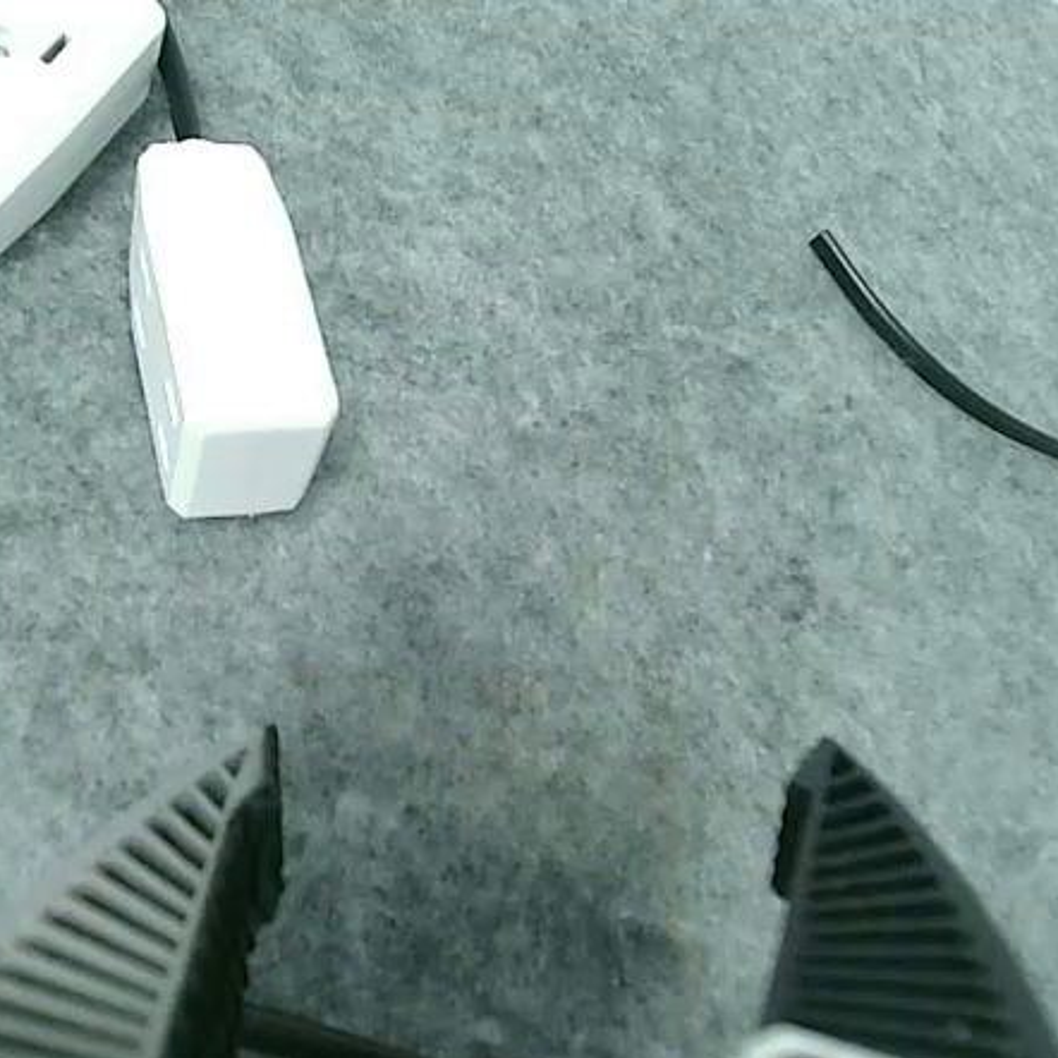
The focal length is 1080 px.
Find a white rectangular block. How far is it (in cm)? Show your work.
Location: (226, 336)
Opposite edges: (192, 140), (263, 513)
Size in pixels = sqrt((263 - 192)^2 + (513 - 140)^2) = 380 px
Actual size ≈ 5.5 cm
Distance from the camera = focal length * actual size / size in pixels = 1080 * 5.5 / 380 = 15.6 cm
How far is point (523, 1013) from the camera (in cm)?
16.4
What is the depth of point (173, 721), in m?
0.156
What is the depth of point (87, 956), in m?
0.087
